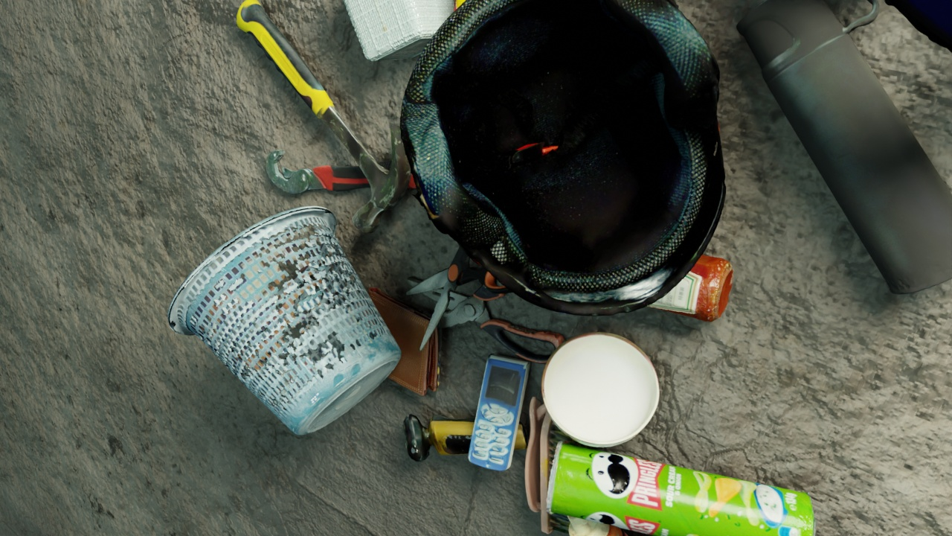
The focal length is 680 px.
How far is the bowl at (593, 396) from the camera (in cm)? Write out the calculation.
Edges: (541, 389), (660, 389)
Real size parallel to the image plane ≈ 12.0 cm
Apparent size = 660 − 541 = 119 px
Distance from the camera = focal length × real size / apparent size = 680 × 12.0 / 119 = 68.6 cm
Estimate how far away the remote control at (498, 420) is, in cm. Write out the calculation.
Edges: (509, 357), (487, 468)
Real size parallel to the image plane ≈ 12.7 cm
Apparent size = √((509 − 487)² + (468 − 357)²) = 113 px
Distance from the camera = focal length × real size / apparent size = 680 × 12.7 / 113 = 76.4 cm
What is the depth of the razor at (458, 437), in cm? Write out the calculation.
Edges: (406, 437), (525, 438)
Real size parallel to the image plane ≈ 14.3 cm
Apparent size = √((525 − 406)² + (438 − 437)²) = 119 px
Distance from the camera = focal length × real size / apparent size = 680 × 14.3 / 119 = 81.7 cm
